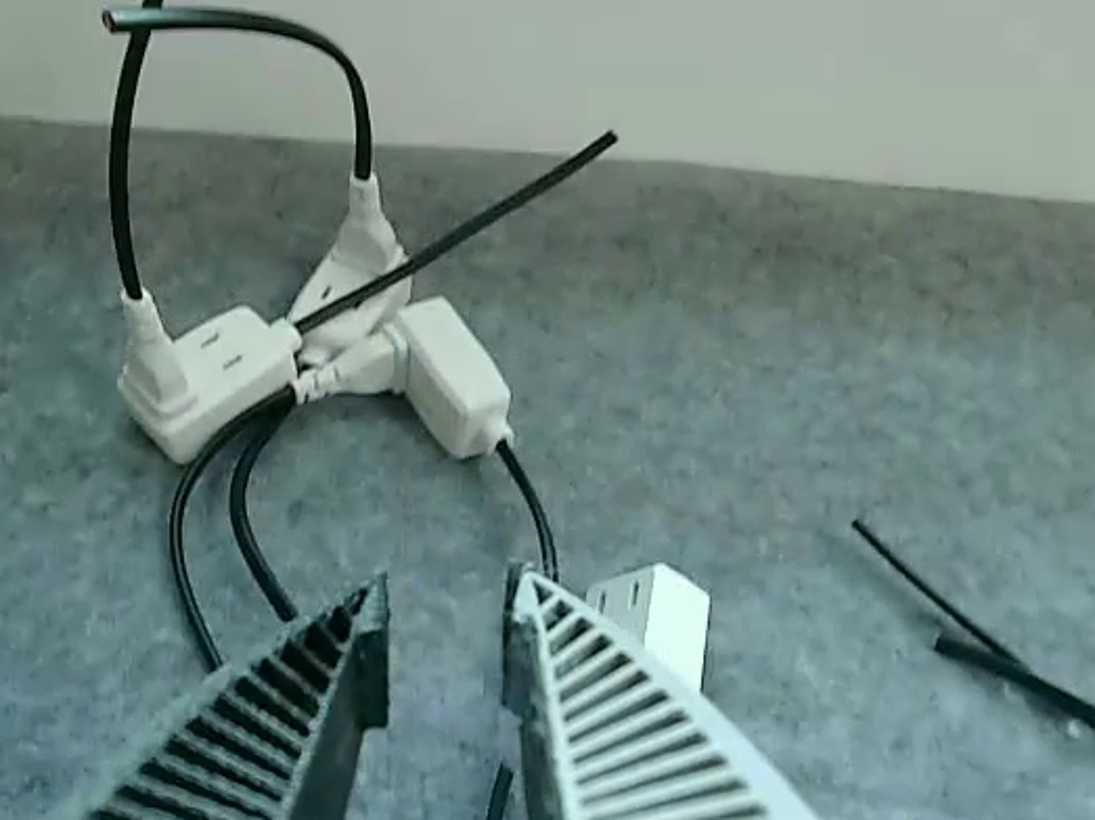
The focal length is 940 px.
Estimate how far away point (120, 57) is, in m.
0.401
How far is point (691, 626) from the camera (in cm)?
24.0
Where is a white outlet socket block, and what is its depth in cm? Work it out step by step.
Pixel: (187, 385)
Edge pixels: (122, 375), (272, 391)
Apparent size = sqrt((272 - 122)^2 + (391 - 375)^2) = 151 px
Real size: about 4.4 cm
Depth = focal length * real size / apparent size = 940 * 4.4 / 151 = 27.4 cm
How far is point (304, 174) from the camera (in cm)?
39.8
